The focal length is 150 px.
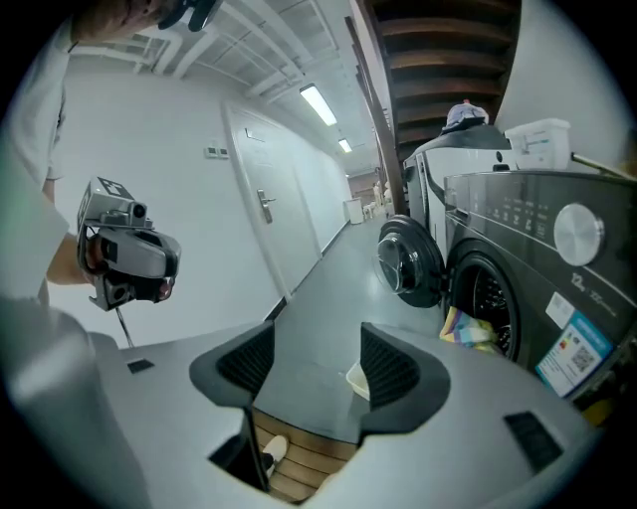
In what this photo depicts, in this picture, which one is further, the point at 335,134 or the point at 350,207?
the point at 350,207

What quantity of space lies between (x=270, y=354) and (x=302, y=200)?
220.1 centimetres

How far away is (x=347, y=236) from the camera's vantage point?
134.14 inches

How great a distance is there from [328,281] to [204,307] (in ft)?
4.12

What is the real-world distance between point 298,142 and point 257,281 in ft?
7.78

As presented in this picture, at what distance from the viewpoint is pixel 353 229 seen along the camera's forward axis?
3885 millimetres

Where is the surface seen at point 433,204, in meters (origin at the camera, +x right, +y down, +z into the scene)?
(0.650, -0.277, 0.713)

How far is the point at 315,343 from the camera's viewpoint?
37.37 inches

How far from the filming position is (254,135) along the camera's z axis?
128.9 centimetres

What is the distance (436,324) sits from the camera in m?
0.77

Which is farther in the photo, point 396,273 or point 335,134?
point 335,134

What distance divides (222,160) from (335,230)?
270.4 centimetres

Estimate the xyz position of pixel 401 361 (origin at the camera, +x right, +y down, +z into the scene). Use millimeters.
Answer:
(37, 49, 53)

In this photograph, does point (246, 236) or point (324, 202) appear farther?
point (324, 202)

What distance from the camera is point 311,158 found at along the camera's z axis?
8.624 ft

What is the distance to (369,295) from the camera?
128.2 cm

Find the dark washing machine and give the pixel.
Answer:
(542, 269)

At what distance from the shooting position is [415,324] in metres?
0.84
